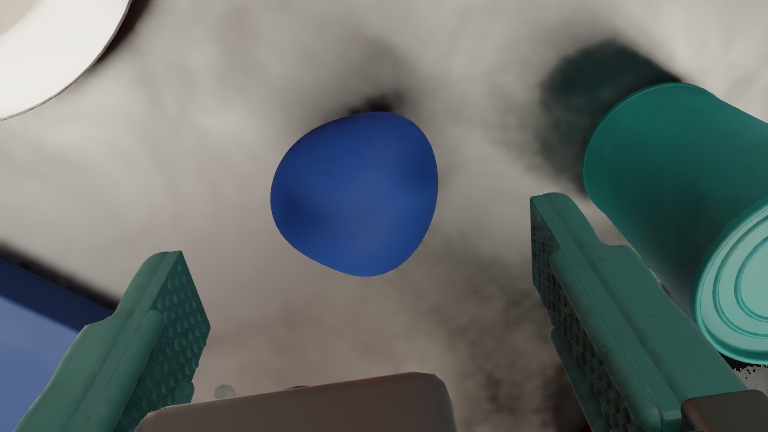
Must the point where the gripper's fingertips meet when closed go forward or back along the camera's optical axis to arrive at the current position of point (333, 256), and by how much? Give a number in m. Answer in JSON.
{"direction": "forward", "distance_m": 0.028}

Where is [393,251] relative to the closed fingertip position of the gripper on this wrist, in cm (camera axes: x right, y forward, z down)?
(0.9, 2.8, -0.2)

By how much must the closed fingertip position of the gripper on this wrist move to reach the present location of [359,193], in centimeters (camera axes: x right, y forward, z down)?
(-0.1, 1.7, -2.1)

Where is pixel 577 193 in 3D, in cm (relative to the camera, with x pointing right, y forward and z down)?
(8.3, 23.8, -1.0)

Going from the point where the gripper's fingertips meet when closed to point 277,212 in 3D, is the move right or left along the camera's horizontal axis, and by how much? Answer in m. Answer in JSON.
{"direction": "left", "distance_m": 0.030}

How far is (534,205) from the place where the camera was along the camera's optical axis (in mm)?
145

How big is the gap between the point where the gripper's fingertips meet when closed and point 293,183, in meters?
0.044

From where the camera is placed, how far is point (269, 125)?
218mm

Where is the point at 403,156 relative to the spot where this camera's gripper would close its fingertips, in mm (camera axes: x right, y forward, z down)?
(12, 22, -33)

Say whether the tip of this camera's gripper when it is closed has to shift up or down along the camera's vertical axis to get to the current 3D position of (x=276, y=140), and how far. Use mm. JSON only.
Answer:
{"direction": "up", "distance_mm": 44}

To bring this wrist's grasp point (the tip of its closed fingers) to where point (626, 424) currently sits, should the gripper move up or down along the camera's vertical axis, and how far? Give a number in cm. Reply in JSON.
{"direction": "down", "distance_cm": 2.4}

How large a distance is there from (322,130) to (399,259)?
0.171ft

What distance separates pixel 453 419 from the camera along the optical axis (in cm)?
5.1

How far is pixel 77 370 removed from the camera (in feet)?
0.369

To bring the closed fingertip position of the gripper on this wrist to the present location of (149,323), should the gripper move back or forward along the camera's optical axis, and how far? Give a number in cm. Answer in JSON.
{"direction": "back", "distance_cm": 3.2}

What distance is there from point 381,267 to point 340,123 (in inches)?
2.03

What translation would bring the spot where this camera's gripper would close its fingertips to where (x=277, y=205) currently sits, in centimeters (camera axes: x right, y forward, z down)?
(-3.0, 3.3, -1.7)

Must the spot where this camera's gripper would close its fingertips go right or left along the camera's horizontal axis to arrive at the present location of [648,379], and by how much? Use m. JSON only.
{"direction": "right", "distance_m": 0.049}

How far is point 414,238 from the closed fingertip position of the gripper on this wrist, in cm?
3.7

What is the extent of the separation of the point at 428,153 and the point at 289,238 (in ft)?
0.183
